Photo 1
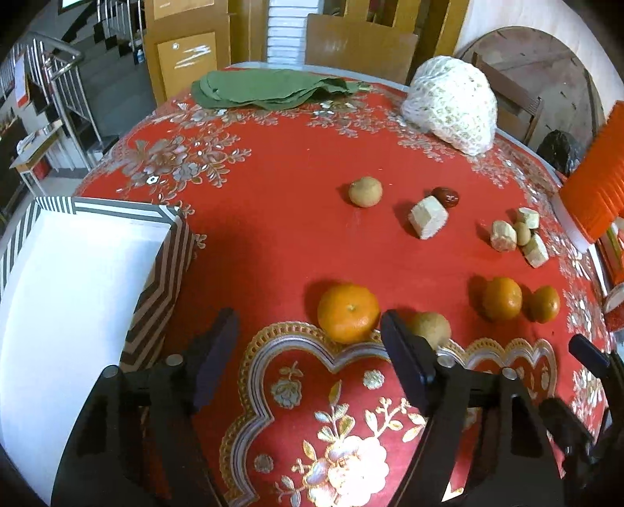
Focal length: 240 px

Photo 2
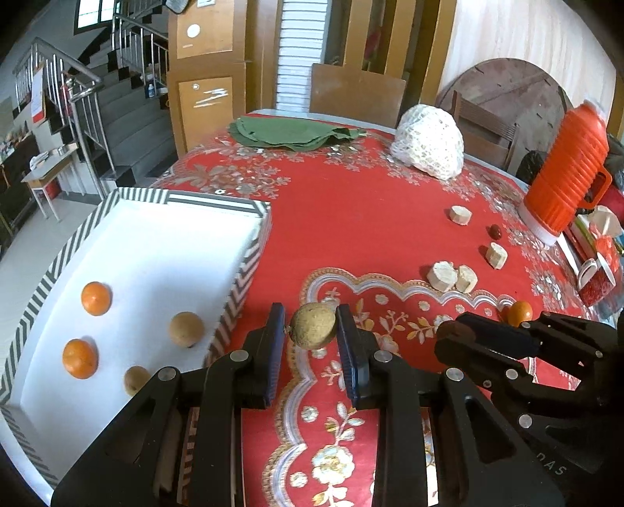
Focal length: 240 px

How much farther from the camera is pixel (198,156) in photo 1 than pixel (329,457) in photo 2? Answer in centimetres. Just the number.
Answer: 8.2
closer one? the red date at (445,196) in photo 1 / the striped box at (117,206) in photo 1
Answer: striped box
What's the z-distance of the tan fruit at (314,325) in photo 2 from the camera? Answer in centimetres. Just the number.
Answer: 10.4
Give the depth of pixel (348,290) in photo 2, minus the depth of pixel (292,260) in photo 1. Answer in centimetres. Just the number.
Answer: 6.2
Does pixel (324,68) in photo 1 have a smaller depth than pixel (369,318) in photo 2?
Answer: No.
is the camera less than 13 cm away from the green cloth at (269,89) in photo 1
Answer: No.
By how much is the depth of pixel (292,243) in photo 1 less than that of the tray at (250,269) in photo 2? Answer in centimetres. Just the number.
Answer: 3.5
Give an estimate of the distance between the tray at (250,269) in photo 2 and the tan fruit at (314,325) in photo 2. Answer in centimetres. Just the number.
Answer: 10.5
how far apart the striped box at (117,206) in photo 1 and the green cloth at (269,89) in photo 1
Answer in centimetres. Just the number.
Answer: 24.2
